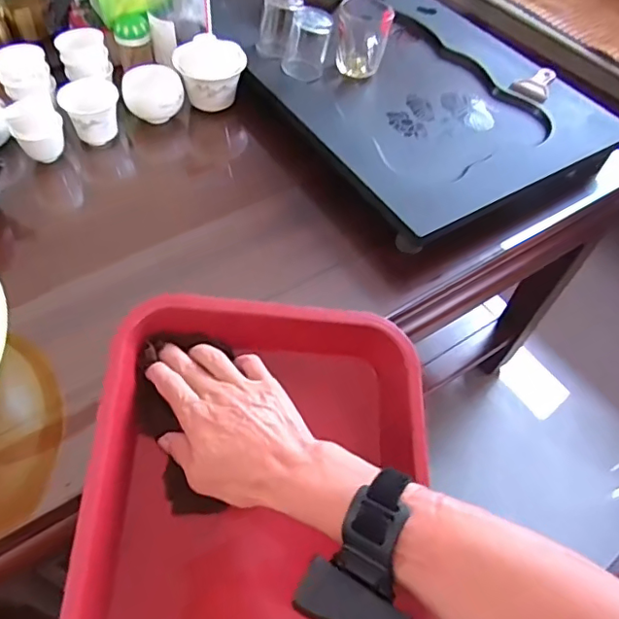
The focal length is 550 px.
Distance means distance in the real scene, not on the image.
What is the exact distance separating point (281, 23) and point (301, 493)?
58.7 cm

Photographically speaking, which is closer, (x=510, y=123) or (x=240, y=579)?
(x=240, y=579)

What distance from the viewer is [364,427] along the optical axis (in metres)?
0.514

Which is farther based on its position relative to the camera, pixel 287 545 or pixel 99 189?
pixel 99 189

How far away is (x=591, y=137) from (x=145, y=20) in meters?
0.586

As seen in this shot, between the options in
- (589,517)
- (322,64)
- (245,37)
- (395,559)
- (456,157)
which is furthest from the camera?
(589,517)

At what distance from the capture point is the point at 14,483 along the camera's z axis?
19.44 inches

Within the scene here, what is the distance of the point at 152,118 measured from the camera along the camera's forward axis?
0.685 meters

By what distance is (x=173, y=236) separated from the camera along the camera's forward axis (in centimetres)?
83.5

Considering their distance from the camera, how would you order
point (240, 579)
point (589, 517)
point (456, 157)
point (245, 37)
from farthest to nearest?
1. point (589, 517)
2. point (245, 37)
3. point (456, 157)
4. point (240, 579)

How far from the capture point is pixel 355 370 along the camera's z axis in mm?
513

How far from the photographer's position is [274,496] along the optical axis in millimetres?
388

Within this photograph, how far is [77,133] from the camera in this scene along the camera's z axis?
65.4 centimetres

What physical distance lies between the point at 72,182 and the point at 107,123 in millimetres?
97

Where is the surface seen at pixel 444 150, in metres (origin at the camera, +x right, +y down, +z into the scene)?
(0.161, -0.190, 0.650)

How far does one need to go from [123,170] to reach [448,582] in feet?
2.044

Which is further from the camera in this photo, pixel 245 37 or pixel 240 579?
pixel 245 37

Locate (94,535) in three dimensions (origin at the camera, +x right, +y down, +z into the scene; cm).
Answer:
(-15.5, 16.3, 40.1)

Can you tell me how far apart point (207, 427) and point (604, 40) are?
1.142m

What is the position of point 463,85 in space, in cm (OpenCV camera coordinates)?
(20.3, -29.6, 71.7)

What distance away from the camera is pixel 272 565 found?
477mm

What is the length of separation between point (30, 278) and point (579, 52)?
1.080 metres

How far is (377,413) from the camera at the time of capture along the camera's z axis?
51.2cm
